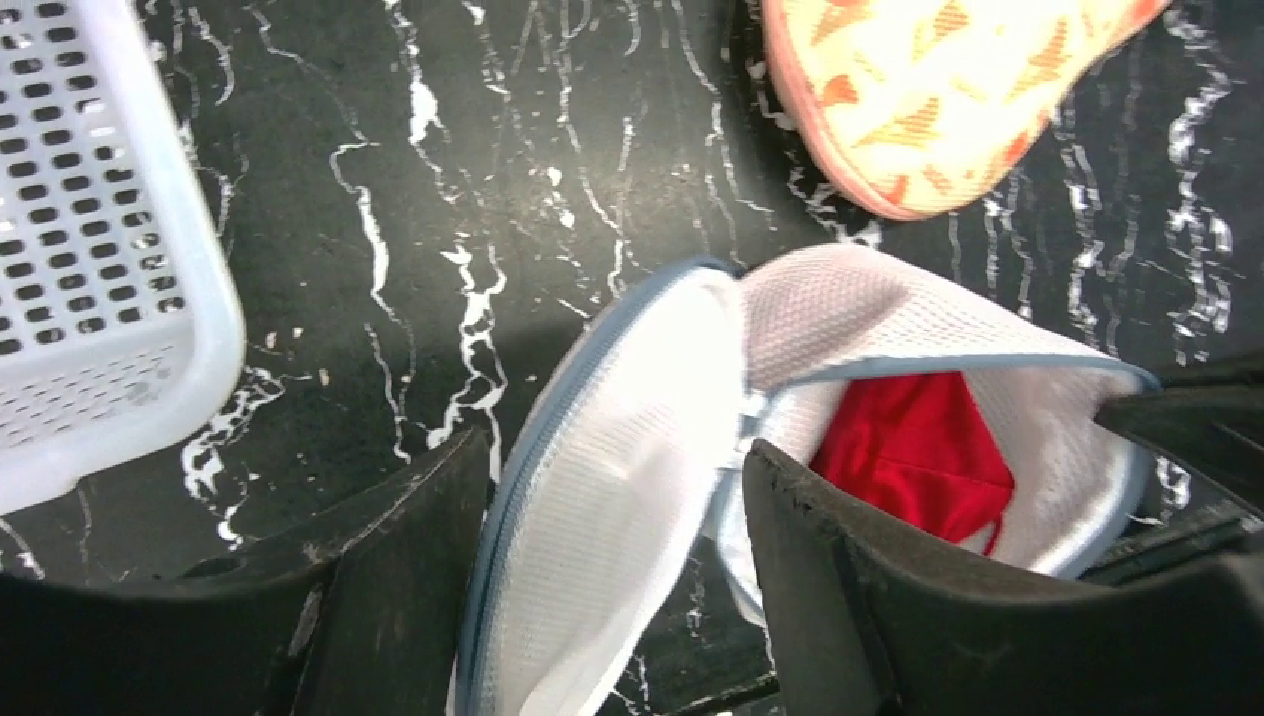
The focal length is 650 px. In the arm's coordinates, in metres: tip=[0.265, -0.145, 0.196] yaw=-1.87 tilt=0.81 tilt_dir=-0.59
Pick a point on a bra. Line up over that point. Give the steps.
Bra: at (914, 449)
Spot straight below the gripper: (515, 365)
Offset right in the picture ≈ 0.179 m
Offset up in the picture ≈ -0.038 m
Picture right, in the arm's axes = (cos(yaw), sin(yaw)) = (cos(-1.87), sin(-1.87)) = (-0.295, -0.956)
Picture up, in the arm's axes = (-sin(yaw), cos(yaw)) = (0.956, -0.295)
Move = offset right · picture right + offset up · picture up = 0.179 · (-0.295, -0.956) + (-0.038) · (0.956, -0.295) = (-0.089, -0.160) m
Target = tip + move = (0.265, -0.145) + (-0.089, -0.160) = (0.176, -0.305) m
Distance to move = √((-0.089)² + (-0.160)²) = 0.183 m
Lined up before the move (within 0.02 m)? 0.183 ≥ 0.02, so no
